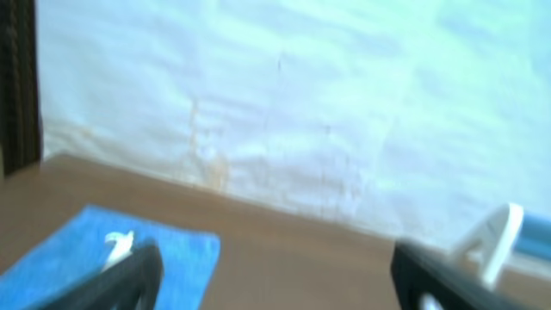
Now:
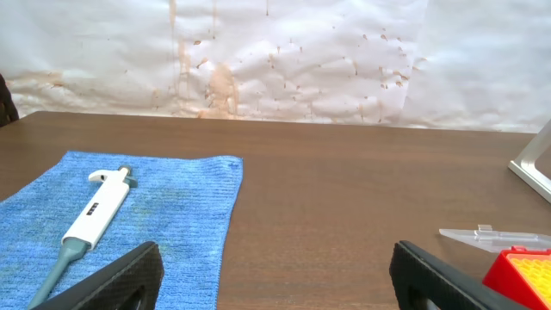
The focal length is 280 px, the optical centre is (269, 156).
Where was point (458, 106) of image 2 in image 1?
[395, 220]
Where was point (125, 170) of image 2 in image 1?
[131, 237]
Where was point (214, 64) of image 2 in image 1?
[216, 150]
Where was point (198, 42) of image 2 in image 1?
[208, 134]
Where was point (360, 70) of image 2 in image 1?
[326, 180]
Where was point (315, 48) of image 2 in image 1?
[295, 158]
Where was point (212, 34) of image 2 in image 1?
[220, 130]
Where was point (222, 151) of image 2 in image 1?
[207, 226]
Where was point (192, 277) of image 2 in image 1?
out of view
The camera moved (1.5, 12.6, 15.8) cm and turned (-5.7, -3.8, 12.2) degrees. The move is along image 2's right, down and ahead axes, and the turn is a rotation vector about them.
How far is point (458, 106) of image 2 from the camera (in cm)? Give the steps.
In image 1: (395, 220)
Lens distortion: small
Corrected for the turn = (395, 220) rotated by (5.7, 3.8, -12.2) degrees = (424, 163)
Parallax in y = 163 - 106 = 57 px
Pixels from centre = 163 - 156 = 7 px
Depth = (focal length * move down - pixels from centre * move ahead) / parallax = (280 * 12.6 - 7 * 15.8) / 57 = (3528 - 110.6) / 57 = 3417.4 / 57 = 60.0 cm
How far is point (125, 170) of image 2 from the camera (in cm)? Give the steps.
In image 1: (131, 237)
Lens distortion: small
Corrected for the turn = (131, 237) rotated by (5.7, 3.8, -12.2) degrees = (173, 230)
Parallax in y = 230 - 170 = 60 px
Pixels from centre = 230 - 156 = 74 px
Depth = (focal length * move down - pixels from centre * move ahead) / parallax = (280 * 12.6 - 74 * 15.8) / 60 = (3528 - 1169.2) / 60 = 2358.8 / 60 = 39.3 cm
